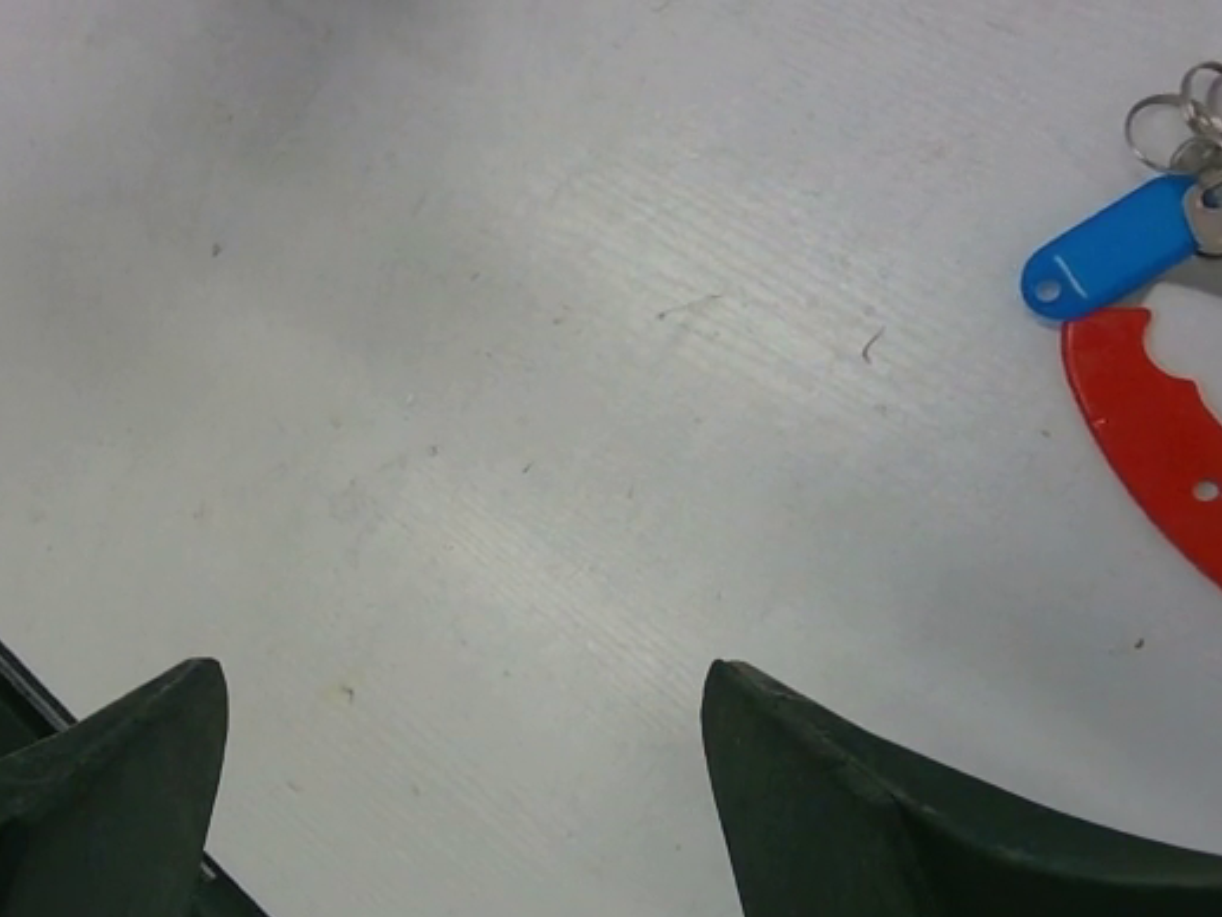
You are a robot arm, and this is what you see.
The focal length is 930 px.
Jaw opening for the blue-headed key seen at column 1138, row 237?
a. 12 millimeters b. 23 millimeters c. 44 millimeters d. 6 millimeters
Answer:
b
